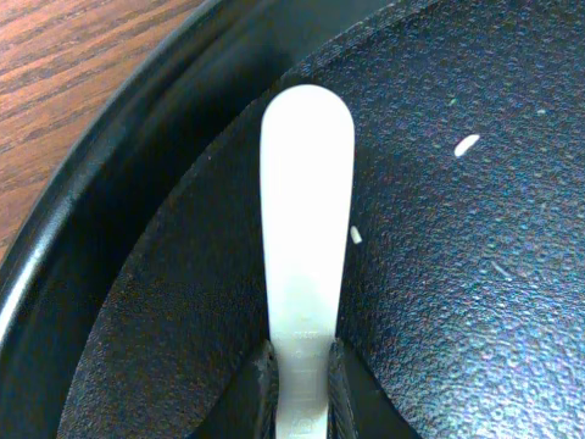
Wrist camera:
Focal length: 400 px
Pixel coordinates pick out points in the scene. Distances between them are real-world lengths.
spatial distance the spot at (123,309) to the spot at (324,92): 2.8 inches
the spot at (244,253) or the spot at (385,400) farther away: the spot at (244,253)
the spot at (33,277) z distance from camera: 3.2 inches
